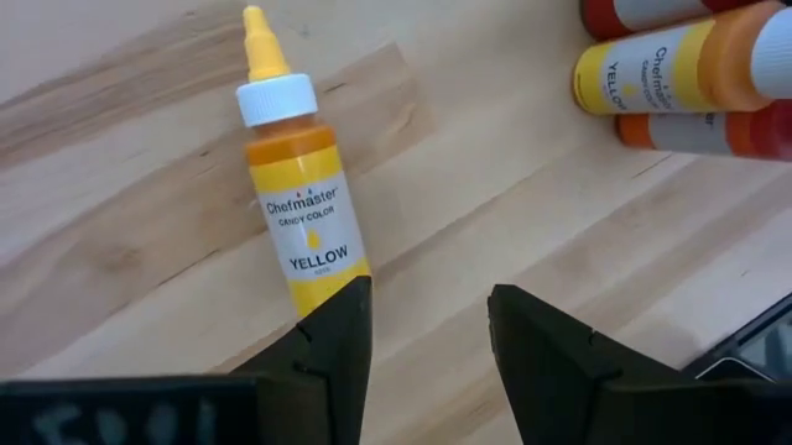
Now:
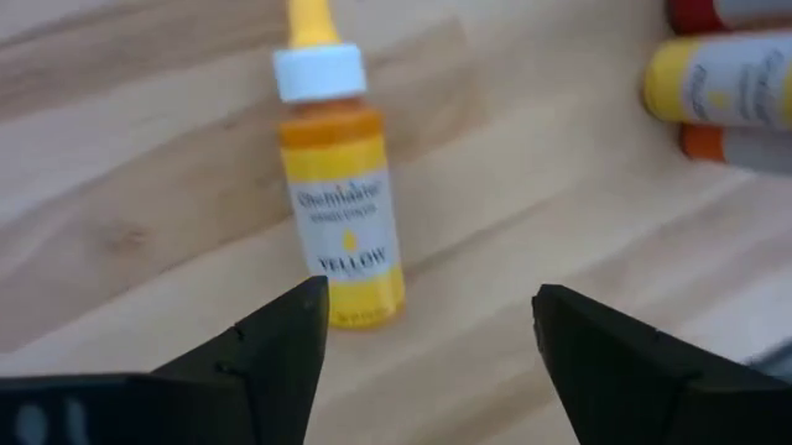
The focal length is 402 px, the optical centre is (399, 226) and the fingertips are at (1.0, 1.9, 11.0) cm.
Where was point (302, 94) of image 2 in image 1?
[262, 117]
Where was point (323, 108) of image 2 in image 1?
[281, 127]
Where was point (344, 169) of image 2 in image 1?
[303, 178]
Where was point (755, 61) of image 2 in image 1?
[650, 55]
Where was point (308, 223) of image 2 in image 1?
[277, 228]
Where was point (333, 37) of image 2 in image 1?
[285, 69]
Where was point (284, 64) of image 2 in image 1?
[244, 95]
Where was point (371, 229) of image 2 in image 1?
[332, 228]
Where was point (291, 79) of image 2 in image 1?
[252, 106]
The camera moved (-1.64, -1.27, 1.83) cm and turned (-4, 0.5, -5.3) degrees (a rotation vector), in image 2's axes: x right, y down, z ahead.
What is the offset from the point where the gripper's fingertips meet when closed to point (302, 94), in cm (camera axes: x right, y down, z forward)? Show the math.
In image 1: (262, 117)
Lens distortion: small
Corrected for the turn = (262, 117) rotated by (4, -0.5, 5.3) degrees = (267, 73)
Parallax in x = 267 - 302 = -35 px
Pixels from centre = 267 - 399 = -132 px
Depth = (focal length * move right - pixels from centre * move ahead) / parallax = (402 * (-1.64) - (-132) * 1.83) / (-35) = (-659.28 - (-241.56)) / (-35) = -417.72 / (-35) = 11.9 cm
Right of the camera = (x - centre x) * depth / focal length = (302 - 399) * 11.9 / 402 = -2.9 cm
Down from the camera = (y - centre y) * depth / focal length = (94 - 226) * 11.9 / 402 = -3.9 cm
Offset = (right, down, depth) - fingertips = (-2.9, -3.9, 11.9) - (1.0, 1.9, 11.0) = (-3.9, -5.8, 0.9) cm
If I closed now, would that point be between the fingertips? no
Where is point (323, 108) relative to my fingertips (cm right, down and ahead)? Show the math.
In image 1: (281, 127)
Lens distortion: small
Corrected for the turn = (281, 127) rotated by (4, -0.5, 5.3) degrees = (286, 85)
Parallax in x = 286 - 323 = -37 px
Pixels from centre = 286 - 399 = -113 px
Depth = (focal length * move right - pixels from centre * move ahead) / parallax = (402 * (-1.64) - (-113) * 1.83) / (-37) = (-659.28 - (-206.79)) / (-37) = -452.49 / (-37) = 12.2 cm
Right of the camera = (x - centre x) * depth / focal length = (323 - 399) * 12.2 / 402 = -2.3 cm
Down from the camera = (y - centre y) * depth / focal length = (108 - 226) * 12.2 / 402 = -3.6 cm
Offset = (right, down, depth) - fingertips = (-2.3, -3.6, 12.2) - (1.0, 1.9, 11.0) = (-3.3, -5.5, 1.2) cm
If I closed now, would that point be between the fingertips? no
